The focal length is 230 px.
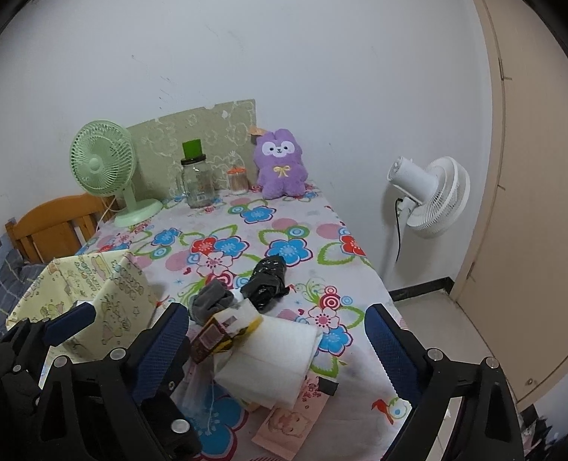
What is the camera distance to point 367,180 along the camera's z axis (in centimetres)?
78.0

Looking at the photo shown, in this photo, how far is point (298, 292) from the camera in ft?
0.999

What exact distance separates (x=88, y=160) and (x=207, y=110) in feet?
1.255

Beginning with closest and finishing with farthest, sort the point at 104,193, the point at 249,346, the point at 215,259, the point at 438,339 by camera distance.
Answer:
the point at 249,346, the point at 215,259, the point at 104,193, the point at 438,339

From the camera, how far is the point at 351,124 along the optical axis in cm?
68.1

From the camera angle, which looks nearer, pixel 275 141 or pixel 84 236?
pixel 275 141

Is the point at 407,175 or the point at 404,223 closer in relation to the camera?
the point at 407,175

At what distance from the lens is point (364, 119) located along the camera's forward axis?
0.676 meters

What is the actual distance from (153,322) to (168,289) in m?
0.069

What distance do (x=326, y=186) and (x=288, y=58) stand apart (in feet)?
1.478

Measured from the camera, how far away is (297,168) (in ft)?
2.001

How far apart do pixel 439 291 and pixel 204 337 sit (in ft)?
4.745

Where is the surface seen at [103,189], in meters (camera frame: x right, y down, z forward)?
(-0.480, -0.117, 0.473)

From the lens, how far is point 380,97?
2.095 ft

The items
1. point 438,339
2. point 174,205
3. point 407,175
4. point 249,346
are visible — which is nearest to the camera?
point 249,346

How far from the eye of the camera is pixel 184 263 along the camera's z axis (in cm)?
38.3

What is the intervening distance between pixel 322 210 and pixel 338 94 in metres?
0.412

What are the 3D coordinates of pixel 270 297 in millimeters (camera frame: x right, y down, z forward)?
(-15, 76, 257)

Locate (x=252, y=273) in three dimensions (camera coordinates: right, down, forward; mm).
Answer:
(-45, 61, 319)

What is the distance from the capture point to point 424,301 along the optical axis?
1.110 meters

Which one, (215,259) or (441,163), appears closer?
(215,259)

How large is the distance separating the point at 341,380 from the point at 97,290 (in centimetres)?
36.1

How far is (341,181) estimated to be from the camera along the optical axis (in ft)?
2.536
